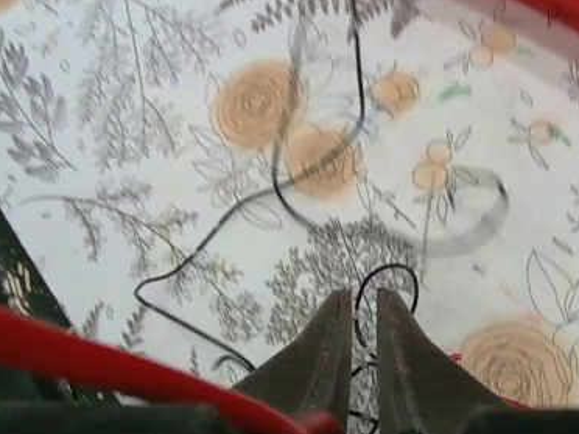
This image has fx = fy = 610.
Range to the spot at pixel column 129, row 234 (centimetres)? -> Around 25.6 cm.
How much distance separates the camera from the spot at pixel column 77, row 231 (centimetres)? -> Close to 26.7 cm.
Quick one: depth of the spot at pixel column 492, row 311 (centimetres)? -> Its depth is about 19.3 cm.
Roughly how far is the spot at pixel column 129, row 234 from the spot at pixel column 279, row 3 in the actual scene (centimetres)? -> They're about 11.7 cm apart.
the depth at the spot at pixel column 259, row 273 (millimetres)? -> Roughly 229 mm from the viewpoint.
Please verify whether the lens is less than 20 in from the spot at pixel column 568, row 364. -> Yes.
